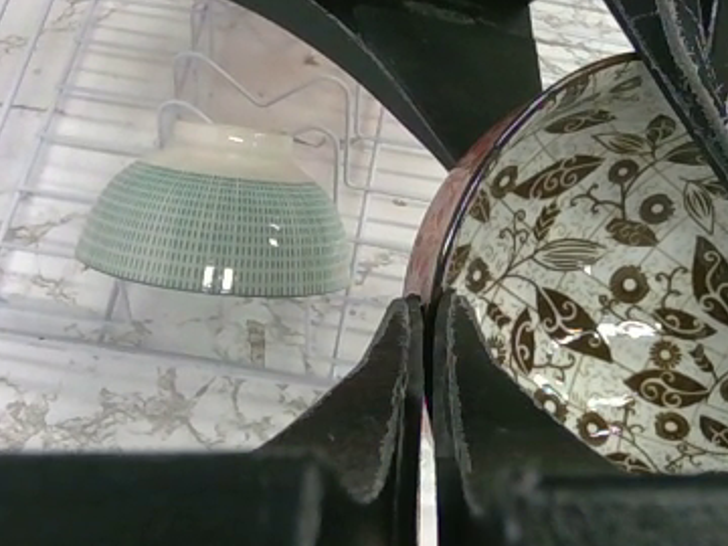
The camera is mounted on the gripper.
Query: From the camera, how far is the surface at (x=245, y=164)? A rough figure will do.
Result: 31 centimeters
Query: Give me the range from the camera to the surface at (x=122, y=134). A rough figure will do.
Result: 44 centimeters
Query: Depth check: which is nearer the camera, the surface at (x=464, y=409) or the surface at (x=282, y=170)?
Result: the surface at (x=464, y=409)
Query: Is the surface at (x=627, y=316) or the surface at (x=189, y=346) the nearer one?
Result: the surface at (x=627, y=316)
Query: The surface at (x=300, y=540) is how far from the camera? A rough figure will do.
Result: 4 centimeters
